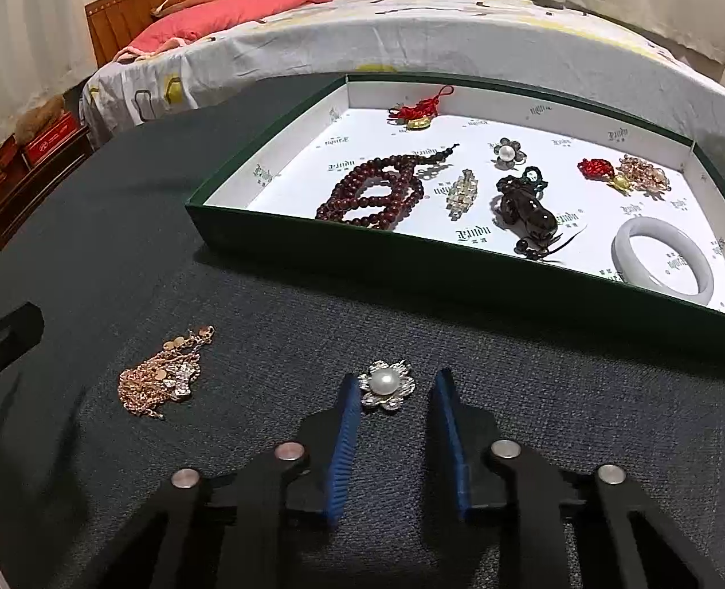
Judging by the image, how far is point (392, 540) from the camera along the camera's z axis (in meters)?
0.09

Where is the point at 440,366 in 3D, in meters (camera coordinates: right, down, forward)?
(0.030, 0.028, 0.131)

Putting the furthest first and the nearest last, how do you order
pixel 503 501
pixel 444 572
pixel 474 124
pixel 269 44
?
pixel 269 44
pixel 474 124
pixel 444 572
pixel 503 501

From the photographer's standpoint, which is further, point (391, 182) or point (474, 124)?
point (474, 124)

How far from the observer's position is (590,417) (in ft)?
0.35

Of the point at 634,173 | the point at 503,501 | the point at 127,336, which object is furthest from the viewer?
the point at 634,173

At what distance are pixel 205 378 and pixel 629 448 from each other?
0.18m

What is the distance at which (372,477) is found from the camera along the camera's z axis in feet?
0.35

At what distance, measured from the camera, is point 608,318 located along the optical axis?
0.373ft

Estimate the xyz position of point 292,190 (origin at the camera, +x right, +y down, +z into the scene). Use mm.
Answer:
(-46, -67, 219)

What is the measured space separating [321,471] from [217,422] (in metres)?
0.07

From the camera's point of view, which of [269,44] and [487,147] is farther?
[269,44]

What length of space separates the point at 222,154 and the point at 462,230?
221 mm

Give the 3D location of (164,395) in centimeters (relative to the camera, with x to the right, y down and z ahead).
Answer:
(-9.0, 4.4, 13.5)

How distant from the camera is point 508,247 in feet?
0.54

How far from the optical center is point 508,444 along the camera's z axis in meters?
0.07

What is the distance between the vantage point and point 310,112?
252 mm

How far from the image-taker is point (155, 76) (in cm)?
67.7

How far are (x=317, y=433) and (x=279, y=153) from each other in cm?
20.4

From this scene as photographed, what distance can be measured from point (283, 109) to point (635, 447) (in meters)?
0.39

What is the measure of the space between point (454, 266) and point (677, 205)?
8.13 inches

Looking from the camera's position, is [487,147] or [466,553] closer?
[466,553]

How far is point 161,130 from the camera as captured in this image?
0.36 meters
